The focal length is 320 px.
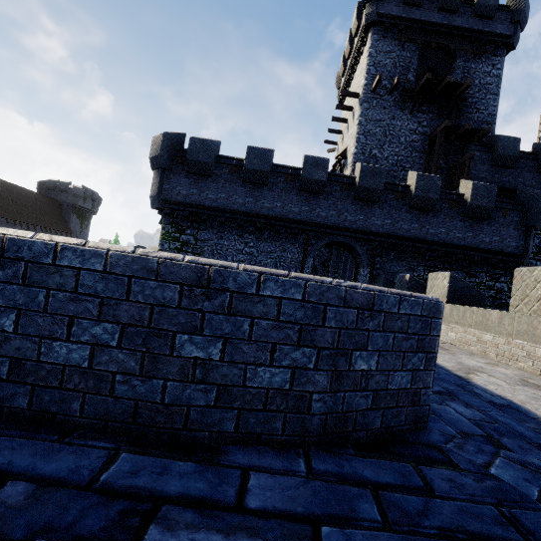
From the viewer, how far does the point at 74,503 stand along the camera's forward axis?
1.26 metres

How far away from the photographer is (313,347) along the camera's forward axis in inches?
74.2

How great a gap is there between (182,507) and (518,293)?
776 cm

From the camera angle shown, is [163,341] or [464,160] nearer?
[163,341]

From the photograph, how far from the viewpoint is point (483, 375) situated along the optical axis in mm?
4786

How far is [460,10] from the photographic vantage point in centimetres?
2194

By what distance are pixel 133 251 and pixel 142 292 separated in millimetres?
238

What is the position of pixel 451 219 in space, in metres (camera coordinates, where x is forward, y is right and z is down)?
(16.88, 9.85, -2.74)

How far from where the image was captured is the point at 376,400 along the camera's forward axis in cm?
210

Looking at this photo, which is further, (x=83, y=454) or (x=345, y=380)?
(x=345, y=380)

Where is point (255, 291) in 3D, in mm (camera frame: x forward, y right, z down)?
(1834, -83, 122)

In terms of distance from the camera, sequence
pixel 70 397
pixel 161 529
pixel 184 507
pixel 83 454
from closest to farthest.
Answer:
1. pixel 161 529
2. pixel 184 507
3. pixel 83 454
4. pixel 70 397

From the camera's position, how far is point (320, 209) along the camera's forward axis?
56.0ft

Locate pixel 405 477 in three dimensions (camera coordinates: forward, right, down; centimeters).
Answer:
(168, 74, 113)

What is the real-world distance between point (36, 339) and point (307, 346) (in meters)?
1.49

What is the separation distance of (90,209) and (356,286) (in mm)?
71448

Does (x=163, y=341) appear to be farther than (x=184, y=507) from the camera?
Yes

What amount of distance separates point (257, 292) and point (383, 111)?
81.1 ft

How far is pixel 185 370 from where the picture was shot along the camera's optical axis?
1.77 metres

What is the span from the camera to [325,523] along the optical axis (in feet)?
4.17

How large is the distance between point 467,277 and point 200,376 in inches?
755

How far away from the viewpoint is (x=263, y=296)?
184cm

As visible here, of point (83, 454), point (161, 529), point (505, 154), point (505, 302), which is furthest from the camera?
point (505, 154)
